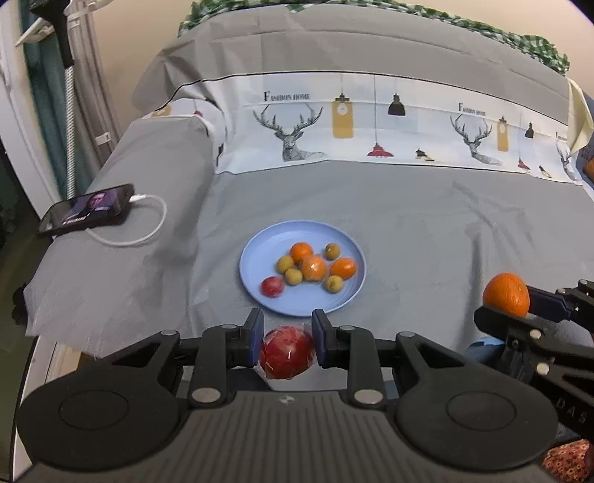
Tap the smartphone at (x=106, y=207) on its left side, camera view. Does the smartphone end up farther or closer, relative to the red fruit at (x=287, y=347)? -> Closer
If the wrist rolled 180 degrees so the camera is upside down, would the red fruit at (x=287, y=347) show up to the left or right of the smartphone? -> Left
